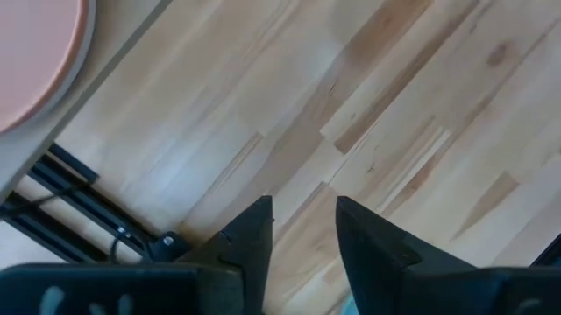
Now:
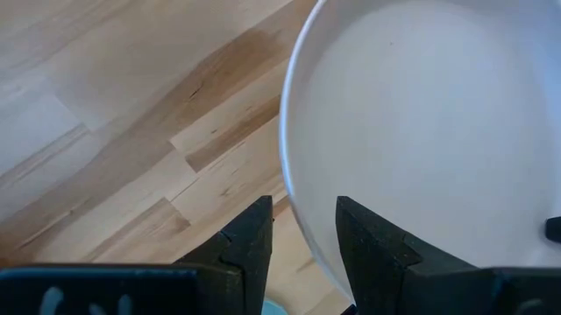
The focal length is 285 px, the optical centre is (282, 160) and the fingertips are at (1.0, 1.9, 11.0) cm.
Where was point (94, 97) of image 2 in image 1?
[261, 110]
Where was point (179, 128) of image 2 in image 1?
[325, 119]
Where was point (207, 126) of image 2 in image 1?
[346, 113]
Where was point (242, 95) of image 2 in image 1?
[370, 80]
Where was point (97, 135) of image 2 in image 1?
[268, 137]
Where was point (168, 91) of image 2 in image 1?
[312, 92]
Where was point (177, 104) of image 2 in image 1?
[321, 100]
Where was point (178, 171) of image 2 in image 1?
[330, 156]
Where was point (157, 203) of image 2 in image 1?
[318, 187]
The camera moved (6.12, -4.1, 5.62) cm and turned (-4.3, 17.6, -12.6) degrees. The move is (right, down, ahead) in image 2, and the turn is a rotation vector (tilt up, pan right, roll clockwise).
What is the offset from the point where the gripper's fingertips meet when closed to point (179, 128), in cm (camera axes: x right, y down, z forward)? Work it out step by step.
In image 1: (325, 119)
Lens distortion: small
Corrected for the turn = (325, 119) rotated by (4.3, -17.6, 12.6) degrees = (248, 98)
Shift in x = 248 - 179 = 69 px
Pixels from centre = 248 - 282 = -34 px
Depth = (focal length · move right - pixels from centre · move ahead) / shift = (285 · 6.12 - (-34) · 5.62) / 69 = (1744.2 - (-191.08)) / 69 = 1935.28 / 69 = 28.0 cm
Right of the camera = (x - centre x) · depth / focal length = (179 - 282) · 28.0 / 285 = -10.1 cm
Down from the camera = (y - centre y) · depth / focal length = (128 - 160) · 28.0 / 285 = -3.1 cm
From the fingertips = (right, down, depth) - fingertips = (-10.1, -3.1, 28.0) - (1.0, 1.9, 11.0) = (-11.1, -5.0, 17.0) cm
Would closing now pinch that exact spot? no
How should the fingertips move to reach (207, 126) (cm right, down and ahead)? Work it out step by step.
In image 1: (346, 113)
Lens distortion: small
Corrected for the turn = (346, 113) rotated by (4.3, -17.6, 12.6) degrees = (269, 98)
Shift in x = 269 - 207 = 62 px
Pixels from centre = 269 - 282 = -13 px
Depth = (focal length · move right - pixels from centre · move ahead) / shift = (285 · 6.12 - (-13) · 5.62) / 62 = (1744.2 - (-73.06)) / 62 = 1817.26 / 62 = 29.3 cm
Right of the camera = (x - centre x) · depth / focal length = (207 - 282) · 29.3 / 285 = -7.7 cm
Down from the camera = (y - centre y) · depth / focal length = (126 - 160) · 29.3 / 285 = -3.5 cm
From the fingertips = (right, down, depth) - fingertips = (-7.7, -3.5, 29.3) - (1.0, 1.9, 11.0) = (-8.7, -5.4, 18.3) cm
Would closing now pinch that exact spot? no
